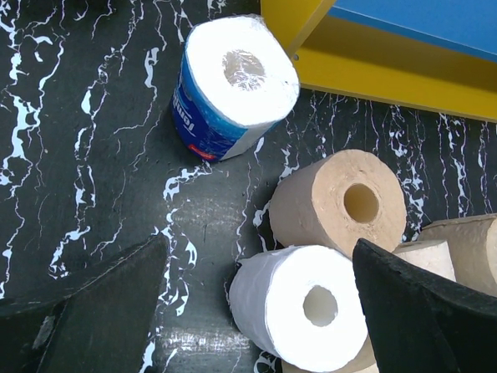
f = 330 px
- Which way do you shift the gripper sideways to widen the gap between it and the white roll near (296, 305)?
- left
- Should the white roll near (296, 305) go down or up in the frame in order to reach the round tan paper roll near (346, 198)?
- up
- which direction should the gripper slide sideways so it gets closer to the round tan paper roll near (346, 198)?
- right
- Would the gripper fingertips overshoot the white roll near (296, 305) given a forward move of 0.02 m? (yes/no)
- no
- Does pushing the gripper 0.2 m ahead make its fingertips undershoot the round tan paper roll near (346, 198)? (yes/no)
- no
